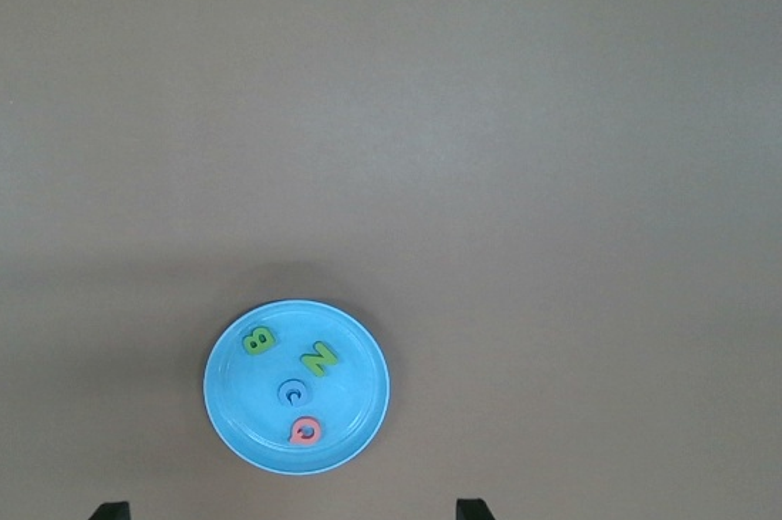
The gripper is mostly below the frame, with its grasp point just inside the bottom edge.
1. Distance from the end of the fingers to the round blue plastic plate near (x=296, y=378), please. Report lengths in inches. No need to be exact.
17
